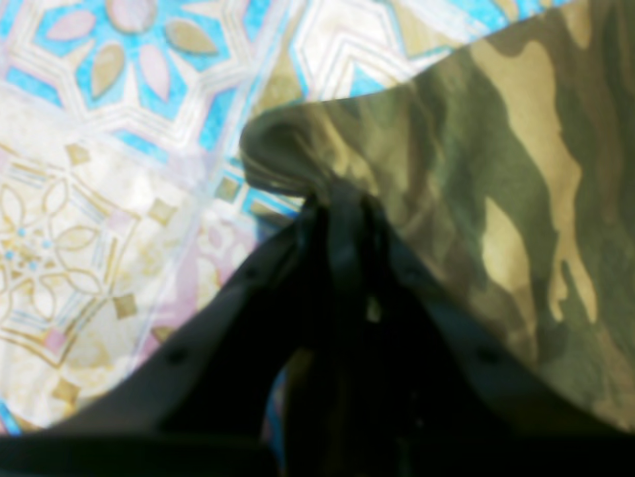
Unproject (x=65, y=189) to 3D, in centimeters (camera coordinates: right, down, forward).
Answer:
(-6.9, -1.3, 10.4)

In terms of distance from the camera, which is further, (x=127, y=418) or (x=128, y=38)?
(x=128, y=38)

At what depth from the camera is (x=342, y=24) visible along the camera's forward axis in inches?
3.88

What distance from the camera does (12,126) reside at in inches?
4.05

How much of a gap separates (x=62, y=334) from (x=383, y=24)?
0.125 meters

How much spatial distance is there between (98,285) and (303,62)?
85 mm

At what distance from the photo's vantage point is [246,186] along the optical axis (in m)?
0.102

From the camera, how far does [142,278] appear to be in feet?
0.343

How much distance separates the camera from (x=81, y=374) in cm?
10.7

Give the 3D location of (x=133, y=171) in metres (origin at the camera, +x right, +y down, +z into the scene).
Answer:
(-0.050, -0.018, 0.103)

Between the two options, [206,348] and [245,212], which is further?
[245,212]

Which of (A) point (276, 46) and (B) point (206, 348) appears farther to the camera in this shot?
(A) point (276, 46)

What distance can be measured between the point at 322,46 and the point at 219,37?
0.028m

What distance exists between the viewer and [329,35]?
9.9cm

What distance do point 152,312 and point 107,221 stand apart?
0.092ft

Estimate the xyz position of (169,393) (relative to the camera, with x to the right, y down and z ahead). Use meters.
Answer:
(-0.023, 0.025, 0.058)

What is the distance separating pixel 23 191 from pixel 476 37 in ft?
0.440

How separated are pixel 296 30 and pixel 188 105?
0.036 metres

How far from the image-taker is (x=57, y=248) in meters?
0.105

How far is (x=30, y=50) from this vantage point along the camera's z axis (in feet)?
0.332

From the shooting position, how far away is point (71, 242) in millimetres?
105
